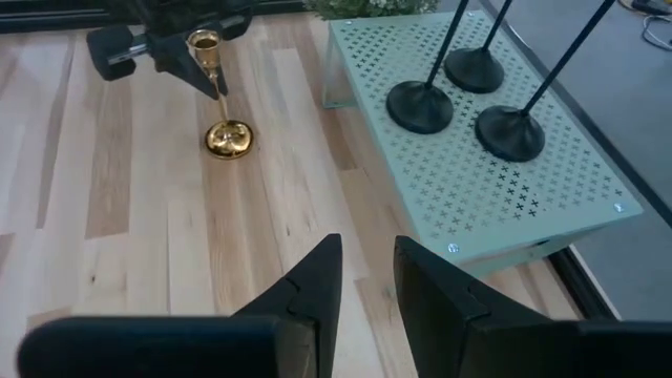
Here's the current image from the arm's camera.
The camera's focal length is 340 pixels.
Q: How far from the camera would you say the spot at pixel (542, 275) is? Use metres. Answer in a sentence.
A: Measured from the camera, the spot at pixel (542, 275) is 0.414m away.
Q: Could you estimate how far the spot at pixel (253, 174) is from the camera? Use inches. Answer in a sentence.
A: Relative to the camera, the spot at pixel (253, 174) sits at a depth of 17.8in.
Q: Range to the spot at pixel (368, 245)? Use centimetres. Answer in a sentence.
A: The estimated depth of the spot at pixel (368, 245) from the camera is 41.5cm.
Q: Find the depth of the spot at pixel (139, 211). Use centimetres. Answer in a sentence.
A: The depth of the spot at pixel (139, 211) is 41.0cm.
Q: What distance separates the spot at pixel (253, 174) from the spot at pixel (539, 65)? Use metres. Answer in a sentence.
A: The spot at pixel (253, 174) and the spot at pixel (539, 65) sit about 2.156m from each other.
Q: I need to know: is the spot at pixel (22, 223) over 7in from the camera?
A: Yes.
